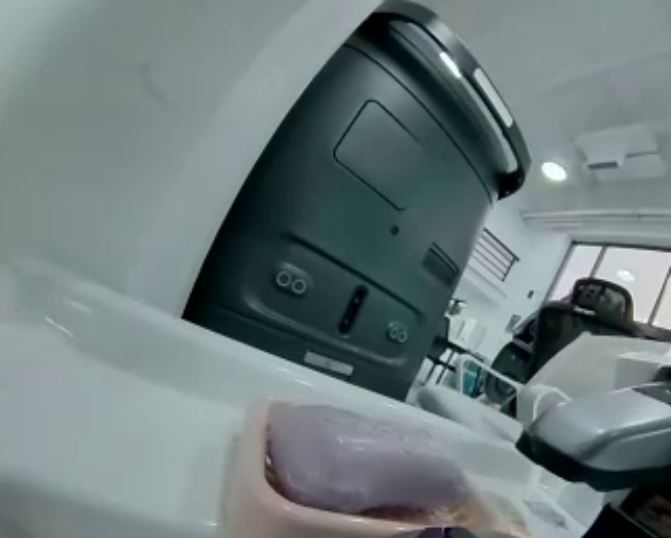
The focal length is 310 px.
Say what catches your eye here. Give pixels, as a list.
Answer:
- dish (367, 470)

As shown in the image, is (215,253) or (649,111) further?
(649,111)

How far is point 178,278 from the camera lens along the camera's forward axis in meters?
0.371

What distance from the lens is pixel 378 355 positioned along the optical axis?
58.2 centimetres

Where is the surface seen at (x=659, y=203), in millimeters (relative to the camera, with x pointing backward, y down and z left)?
(-3744, -1641, -5288)

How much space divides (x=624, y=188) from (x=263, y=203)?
6.813m

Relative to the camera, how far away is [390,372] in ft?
1.978

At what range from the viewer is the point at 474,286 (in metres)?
6.441

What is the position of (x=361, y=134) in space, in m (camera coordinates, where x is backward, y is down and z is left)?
(-0.528, -0.219, -0.034)

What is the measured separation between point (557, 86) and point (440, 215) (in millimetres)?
5428

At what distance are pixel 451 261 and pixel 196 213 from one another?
0.483 m

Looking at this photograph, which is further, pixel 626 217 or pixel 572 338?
pixel 626 217

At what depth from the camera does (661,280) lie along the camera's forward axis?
3.753 m

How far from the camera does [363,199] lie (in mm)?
539

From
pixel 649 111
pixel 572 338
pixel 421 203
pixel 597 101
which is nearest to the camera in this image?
pixel 421 203

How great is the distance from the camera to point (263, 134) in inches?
15.75

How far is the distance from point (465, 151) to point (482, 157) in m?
0.051

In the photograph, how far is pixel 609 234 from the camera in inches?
196.35
